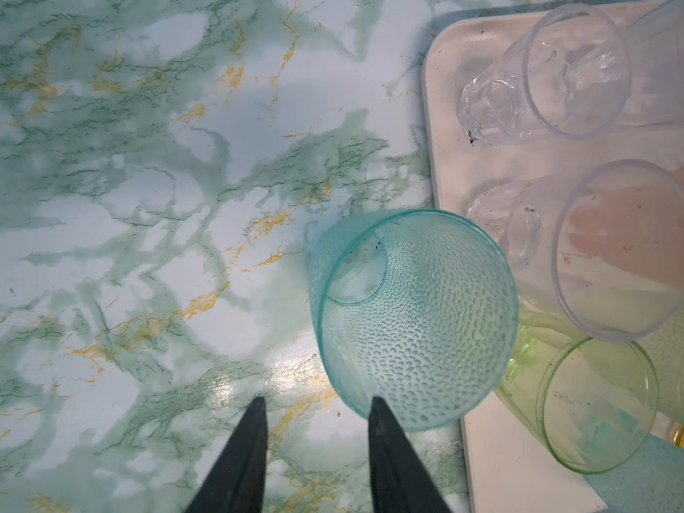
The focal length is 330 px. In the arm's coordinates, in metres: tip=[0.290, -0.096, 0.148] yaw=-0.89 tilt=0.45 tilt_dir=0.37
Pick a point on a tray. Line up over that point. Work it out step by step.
Tray: at (532, 500)
Where the gripper would land: (283, 296)
Error right in the image: about 0.199 m
Error up in the image: about -0.165 m
Image right, in the arm's axes = (cos(yaw), sin(yaw)) = (cos(-0.89), sin(-0.89)) = (0.629, -0.777)
Image up, in the arm's axes = (-sin(yaw), cos(yaw)) = (0.777, 0.629)
Move = error right * image right + error up * image up = 0.199 * (0.629, -0.777) + (-0.165) * (0.777, 0.629) = (-0.003, -0.258) m
Goal = tip + move = (0.290, -0.096) + (-0.003, -0.258) = (0.287, -0.354) m
Distance to move = sqrt((-0.003)^2 + (-0.258)^2) = 0.258 m
Lined up to begin with (within 0.02 m)? 0.258 >= 0.02, so no
